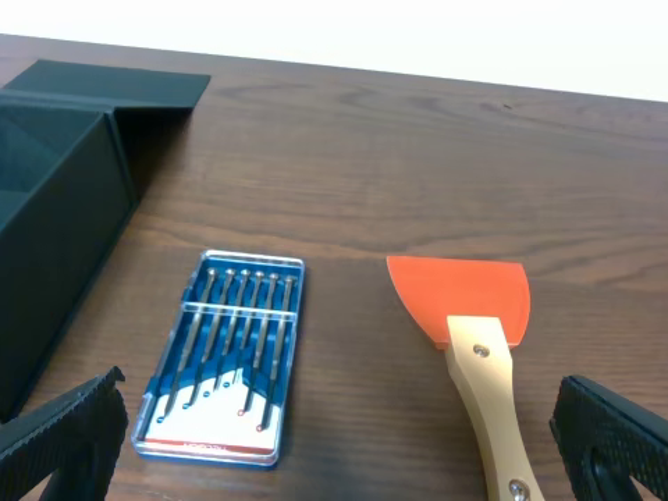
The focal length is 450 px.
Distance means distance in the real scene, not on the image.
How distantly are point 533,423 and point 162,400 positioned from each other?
204 mm

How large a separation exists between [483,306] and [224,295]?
0.166m

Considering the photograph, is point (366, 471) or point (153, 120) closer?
point (366, 471)

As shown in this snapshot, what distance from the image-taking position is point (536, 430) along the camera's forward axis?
24.7cm

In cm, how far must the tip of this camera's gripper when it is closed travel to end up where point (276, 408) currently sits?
15.9

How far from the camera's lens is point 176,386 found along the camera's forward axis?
0.810ft

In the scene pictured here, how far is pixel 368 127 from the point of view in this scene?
1.554 feet

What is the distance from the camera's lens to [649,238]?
1.240 ft

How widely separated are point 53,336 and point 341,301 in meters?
0.172

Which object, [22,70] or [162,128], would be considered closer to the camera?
[162,128]

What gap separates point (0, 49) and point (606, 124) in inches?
28.44

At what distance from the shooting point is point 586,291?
327 millimetres

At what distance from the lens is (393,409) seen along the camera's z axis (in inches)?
9.84

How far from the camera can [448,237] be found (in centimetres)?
35.8

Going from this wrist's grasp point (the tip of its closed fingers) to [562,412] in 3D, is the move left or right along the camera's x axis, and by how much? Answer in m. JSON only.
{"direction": "right", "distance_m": 0.047}

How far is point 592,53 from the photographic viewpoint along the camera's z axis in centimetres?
55.3

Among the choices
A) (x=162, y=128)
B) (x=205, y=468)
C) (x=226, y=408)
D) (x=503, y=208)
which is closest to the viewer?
(x=205, y=468)

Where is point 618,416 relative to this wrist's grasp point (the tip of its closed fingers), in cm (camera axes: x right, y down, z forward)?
(4.8, -0.6, -1.9)

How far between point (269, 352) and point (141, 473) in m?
0.088

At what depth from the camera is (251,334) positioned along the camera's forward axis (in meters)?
0.274

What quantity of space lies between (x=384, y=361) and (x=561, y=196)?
0.834ft

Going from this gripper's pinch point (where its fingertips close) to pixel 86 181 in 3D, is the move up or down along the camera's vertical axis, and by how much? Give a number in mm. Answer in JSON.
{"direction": "up", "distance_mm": 76}

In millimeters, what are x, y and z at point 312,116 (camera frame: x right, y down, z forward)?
(-23, -142, 478)

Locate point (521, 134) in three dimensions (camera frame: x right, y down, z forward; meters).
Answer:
(0.205, -0.127, 0.491)

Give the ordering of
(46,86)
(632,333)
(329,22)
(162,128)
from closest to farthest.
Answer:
(632,333) < (162,128) < (46,86) < (329,22)

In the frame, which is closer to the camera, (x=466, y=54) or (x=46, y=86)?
(x=46, y=86)

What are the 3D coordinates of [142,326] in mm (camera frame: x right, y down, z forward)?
(-116, 46, 275)
